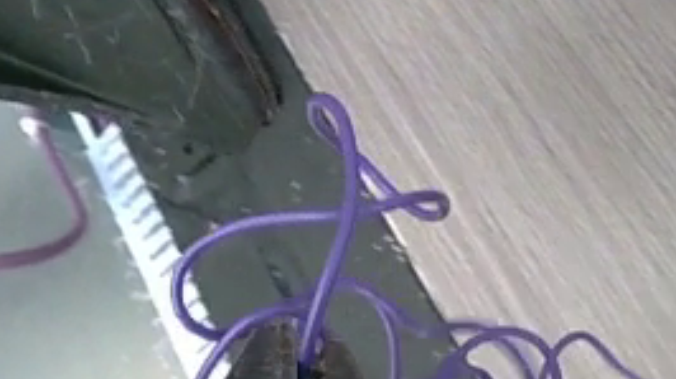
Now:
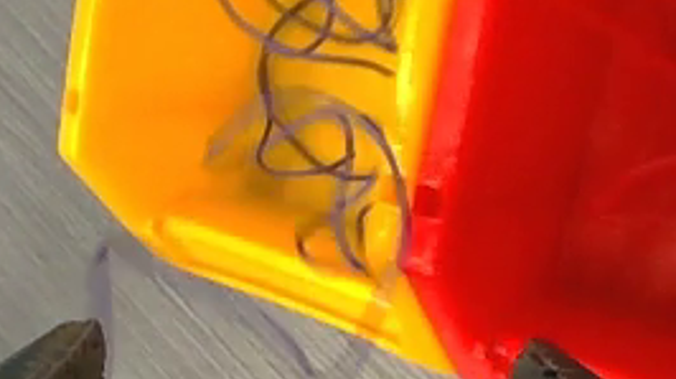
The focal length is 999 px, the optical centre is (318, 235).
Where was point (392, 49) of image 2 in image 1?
out of view
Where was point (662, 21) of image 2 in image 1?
out of view
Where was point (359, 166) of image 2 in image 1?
out of view
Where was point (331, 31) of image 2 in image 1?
out of view
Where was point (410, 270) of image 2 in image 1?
out of view
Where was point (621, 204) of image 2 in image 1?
out of view
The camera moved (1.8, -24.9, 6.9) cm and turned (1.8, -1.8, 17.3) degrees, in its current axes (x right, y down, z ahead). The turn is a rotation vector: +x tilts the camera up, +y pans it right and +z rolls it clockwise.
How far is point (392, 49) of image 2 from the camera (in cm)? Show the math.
Match in image 1: out of view, so can't triangulate
Estimated depth ≈ 31.4 cm
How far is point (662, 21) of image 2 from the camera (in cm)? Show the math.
Match in image 1: out of view, so can't triangulate
Estimated depth ≈ 26.5 cm
